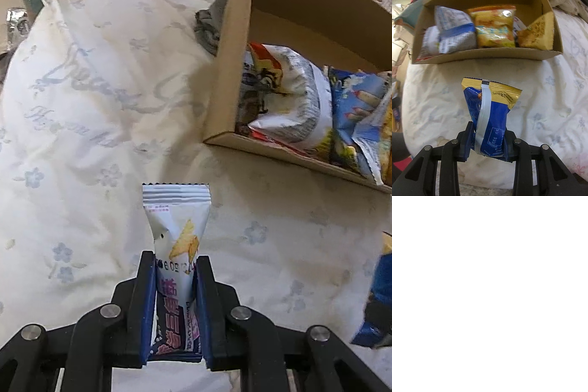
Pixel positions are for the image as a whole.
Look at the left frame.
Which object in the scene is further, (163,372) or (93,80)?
(93,80)

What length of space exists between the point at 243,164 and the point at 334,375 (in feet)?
0.702

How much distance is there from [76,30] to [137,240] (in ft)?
0.908

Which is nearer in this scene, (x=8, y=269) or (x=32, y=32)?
(x=8, y=269)

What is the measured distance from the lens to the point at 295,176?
25.8 centimetres

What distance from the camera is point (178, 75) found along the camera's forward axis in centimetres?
26.4

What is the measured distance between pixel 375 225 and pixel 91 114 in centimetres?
34.5

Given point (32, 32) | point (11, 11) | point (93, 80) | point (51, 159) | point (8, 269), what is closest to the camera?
point (8, 269)

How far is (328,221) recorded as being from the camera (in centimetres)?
25.2

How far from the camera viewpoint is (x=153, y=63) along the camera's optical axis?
26.6 cm

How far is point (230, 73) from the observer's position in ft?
0.584

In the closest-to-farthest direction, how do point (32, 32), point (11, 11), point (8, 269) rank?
point (8, 269) < point (32, 32) < point (11, 11)

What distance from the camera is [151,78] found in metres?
0.259

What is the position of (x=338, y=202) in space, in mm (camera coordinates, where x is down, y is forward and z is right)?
(7, 262, 160)

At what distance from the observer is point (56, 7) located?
0.260 metres

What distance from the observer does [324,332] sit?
6.6 centimetres

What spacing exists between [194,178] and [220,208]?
3.5 cm

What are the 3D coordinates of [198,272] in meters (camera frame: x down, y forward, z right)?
(0.031, 0.104, 0.001)

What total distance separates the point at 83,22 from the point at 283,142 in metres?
0.299

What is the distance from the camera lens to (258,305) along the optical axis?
0.211 meters

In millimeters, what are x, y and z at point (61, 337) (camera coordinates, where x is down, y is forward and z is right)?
(45, 65, -41)

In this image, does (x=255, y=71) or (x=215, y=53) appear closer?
(x=255, y=71)

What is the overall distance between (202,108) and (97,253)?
0.552ft
